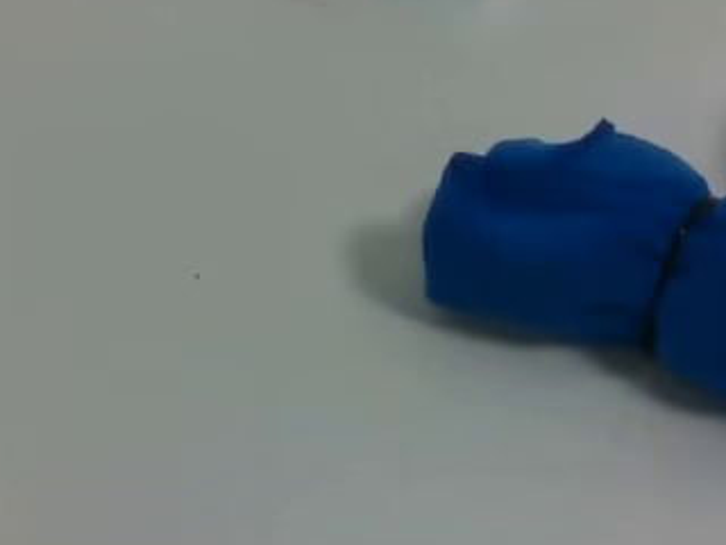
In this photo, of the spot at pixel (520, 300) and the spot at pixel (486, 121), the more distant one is the spot at pixel (486, 121).
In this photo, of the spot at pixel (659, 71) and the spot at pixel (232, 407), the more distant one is the spot at pixel (659, 71).
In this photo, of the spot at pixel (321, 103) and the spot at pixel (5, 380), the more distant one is the spot at pixel (321, 103).
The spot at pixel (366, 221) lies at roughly 48.6 cm from the camera.
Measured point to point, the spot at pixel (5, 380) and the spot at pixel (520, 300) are 16.8 cm apart.
